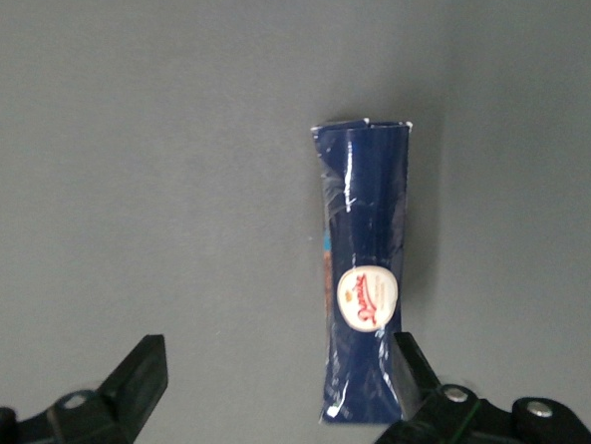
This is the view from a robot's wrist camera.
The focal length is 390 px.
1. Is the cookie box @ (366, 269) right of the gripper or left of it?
Right.
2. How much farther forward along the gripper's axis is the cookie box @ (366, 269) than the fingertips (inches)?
About 2.1 in.
